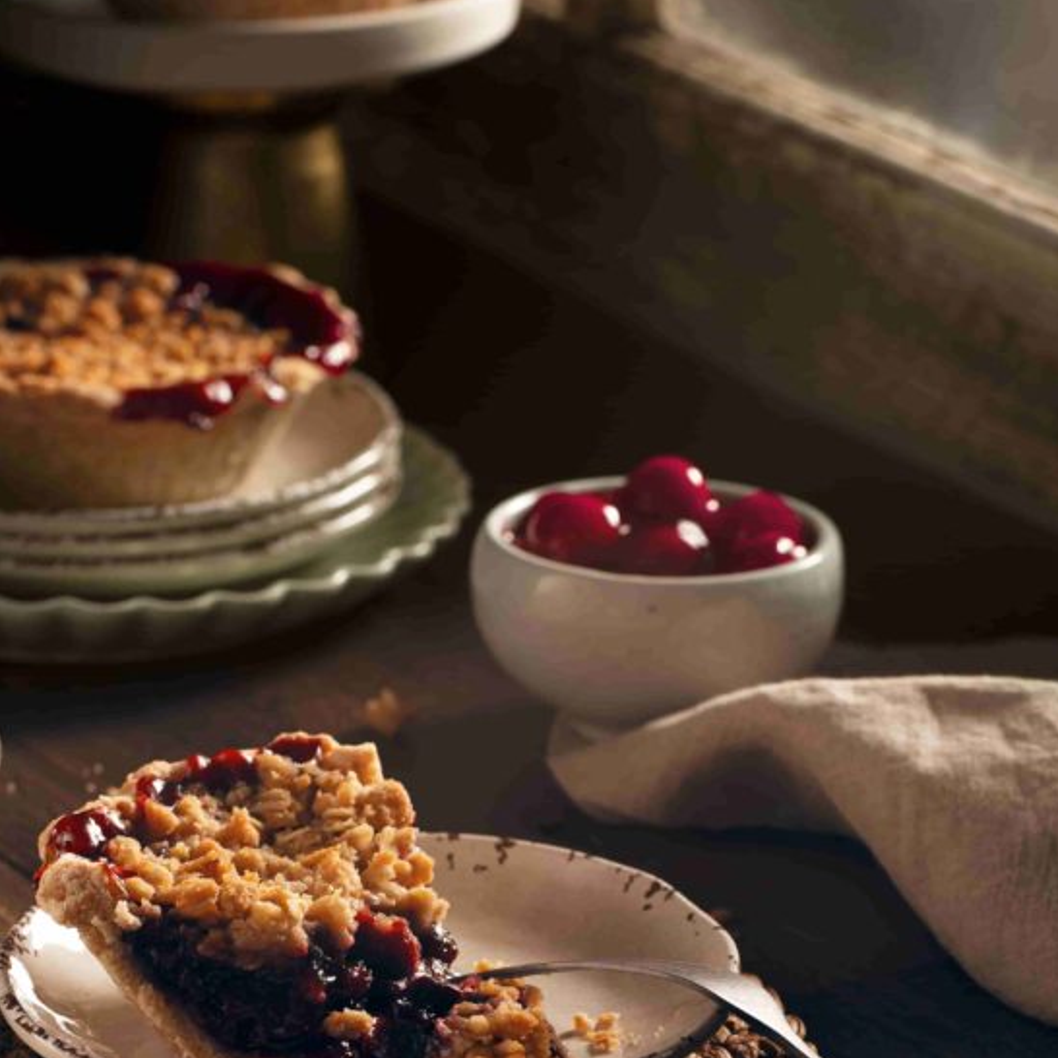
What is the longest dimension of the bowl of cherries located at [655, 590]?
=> Around 9.7 cm.
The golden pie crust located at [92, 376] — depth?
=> Around 123.2 cm.
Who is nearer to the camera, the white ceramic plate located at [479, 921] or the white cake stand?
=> The white ceramic plate.
